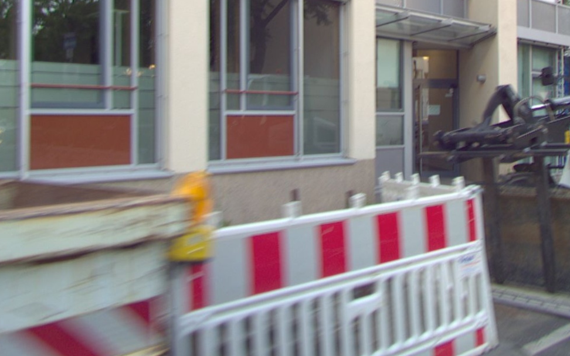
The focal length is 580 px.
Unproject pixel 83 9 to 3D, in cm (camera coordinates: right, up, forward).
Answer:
(-391, 315, 1110)

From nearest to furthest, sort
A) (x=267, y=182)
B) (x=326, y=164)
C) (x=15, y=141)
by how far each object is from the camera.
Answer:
1. (x=15, y=141)
2. (x=267, y=182)
3. (x=326, y=164)

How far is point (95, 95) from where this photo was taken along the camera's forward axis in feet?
21.6

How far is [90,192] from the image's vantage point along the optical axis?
21.1ft

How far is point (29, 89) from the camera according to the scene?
20.1 feet

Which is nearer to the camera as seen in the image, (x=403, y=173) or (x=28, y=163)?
(x=403, y=173)

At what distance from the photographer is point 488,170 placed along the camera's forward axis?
17.6ft

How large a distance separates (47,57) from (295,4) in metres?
5.96

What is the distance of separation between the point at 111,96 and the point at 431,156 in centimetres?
460

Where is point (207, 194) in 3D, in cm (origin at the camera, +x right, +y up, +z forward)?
(-97, -19, 738)

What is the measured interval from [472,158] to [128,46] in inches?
206

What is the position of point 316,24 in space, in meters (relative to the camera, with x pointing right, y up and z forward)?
(0.53, 2.51, 9.68)

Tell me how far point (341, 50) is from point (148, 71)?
3.23m

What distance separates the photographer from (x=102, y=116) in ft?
21.9

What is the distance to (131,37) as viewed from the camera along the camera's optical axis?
26.8 ft

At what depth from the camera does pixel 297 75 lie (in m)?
10.2

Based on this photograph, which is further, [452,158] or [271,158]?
[271,158]

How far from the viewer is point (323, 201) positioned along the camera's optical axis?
8.59 m

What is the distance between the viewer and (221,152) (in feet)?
25.3

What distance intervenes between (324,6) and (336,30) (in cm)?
73

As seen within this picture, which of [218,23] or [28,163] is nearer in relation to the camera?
[28,163]

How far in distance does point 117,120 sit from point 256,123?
78.8 inches

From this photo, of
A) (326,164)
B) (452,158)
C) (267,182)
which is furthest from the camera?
(326,164)
